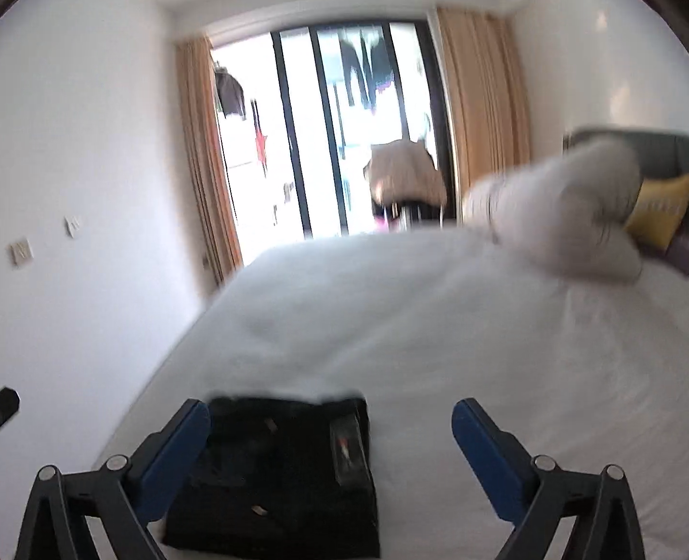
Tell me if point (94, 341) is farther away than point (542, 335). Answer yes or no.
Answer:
yes
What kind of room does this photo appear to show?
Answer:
It appears to be a bedroom.
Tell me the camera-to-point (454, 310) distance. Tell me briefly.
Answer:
From the lens, point (454, 310) is about 69.6cm away.
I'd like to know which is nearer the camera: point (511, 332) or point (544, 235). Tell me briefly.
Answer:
Between point (511, 332) and point (544, 235), the one more in the foreground is point (511, 332).
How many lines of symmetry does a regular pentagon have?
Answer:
A regular pentagon has five lines of symmetry.
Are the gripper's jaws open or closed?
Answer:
Wide open
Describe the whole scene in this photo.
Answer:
A gripper's two jaws reach over a bed with a pale cover, where a folded black cloth-like item lies. A bulky light-coloured bundle and a yellow pillow are on the right side of the bed. Behind it, peach curtains frame tall glass doors, with clothes hanging beyond them.
